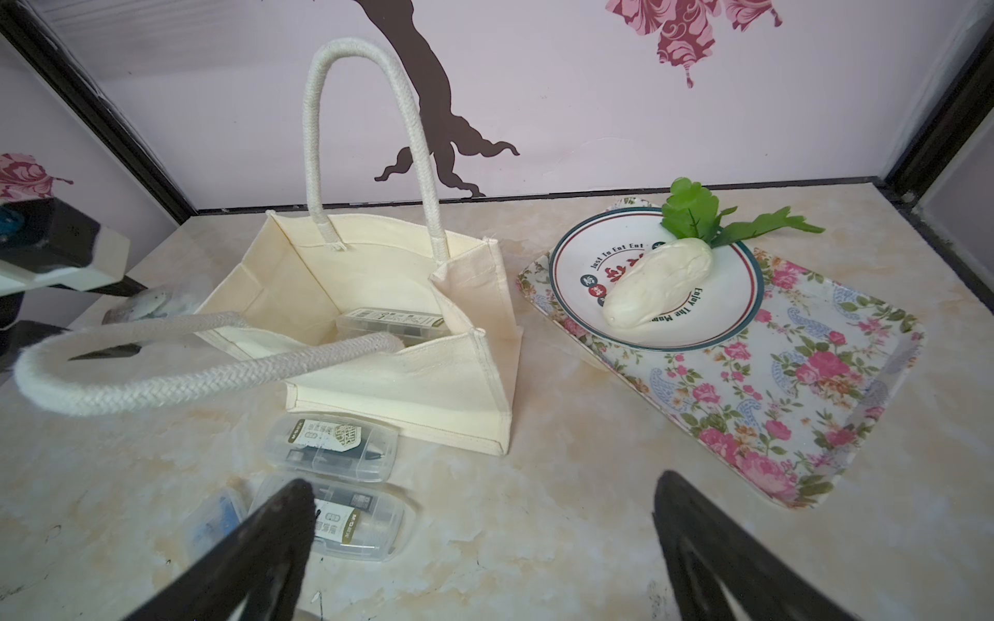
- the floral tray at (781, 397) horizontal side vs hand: Right
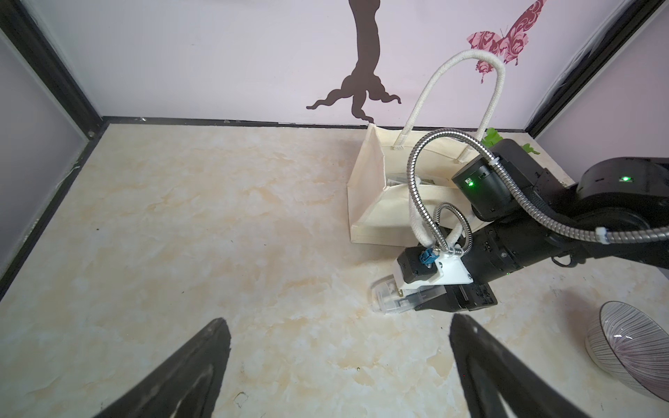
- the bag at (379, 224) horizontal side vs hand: Right
